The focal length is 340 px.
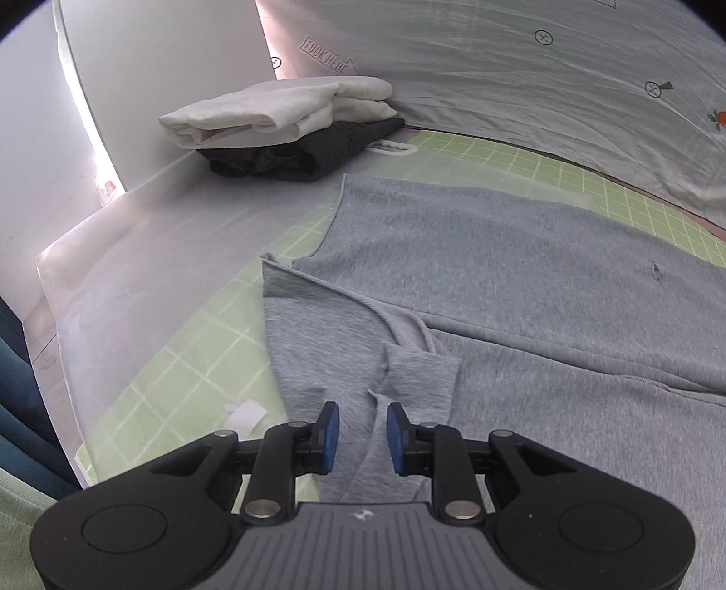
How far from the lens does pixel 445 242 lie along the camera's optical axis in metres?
0.318

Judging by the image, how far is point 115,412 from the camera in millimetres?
229

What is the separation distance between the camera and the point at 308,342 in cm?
25.5

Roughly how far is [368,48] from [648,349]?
0.648 m

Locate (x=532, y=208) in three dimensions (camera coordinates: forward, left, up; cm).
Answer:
(35.0, -20.2, 15.0)

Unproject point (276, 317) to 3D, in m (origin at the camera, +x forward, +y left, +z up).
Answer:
(0.275, 0.071, 0.015)

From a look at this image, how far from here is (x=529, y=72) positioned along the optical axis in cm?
38.4

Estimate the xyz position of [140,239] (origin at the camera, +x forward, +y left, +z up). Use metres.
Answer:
(0.402, 0.320, 0.137)

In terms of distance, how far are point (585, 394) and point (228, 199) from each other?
48.2 centimetres

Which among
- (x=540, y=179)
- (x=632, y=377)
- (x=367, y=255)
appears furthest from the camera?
(x=540, y=179)

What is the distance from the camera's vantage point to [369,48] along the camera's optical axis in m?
0.470

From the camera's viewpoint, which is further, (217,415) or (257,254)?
(257,254)

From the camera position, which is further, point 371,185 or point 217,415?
point 371,185

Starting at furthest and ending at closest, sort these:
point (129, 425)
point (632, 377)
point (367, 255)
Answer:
1. point (367, 255)
2. point (129, 425)
3. point (632, 377)

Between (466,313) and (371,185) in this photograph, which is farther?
(371,185)

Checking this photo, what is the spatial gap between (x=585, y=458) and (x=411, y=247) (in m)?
0.237

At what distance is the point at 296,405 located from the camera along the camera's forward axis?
21.9 cm

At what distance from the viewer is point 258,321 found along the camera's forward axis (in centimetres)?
27.5

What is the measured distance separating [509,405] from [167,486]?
0.201 m

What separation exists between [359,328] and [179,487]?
202 millimetres

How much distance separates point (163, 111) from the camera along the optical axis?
0.396 m

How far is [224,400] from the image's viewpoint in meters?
0.230

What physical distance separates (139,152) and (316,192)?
31.0cm
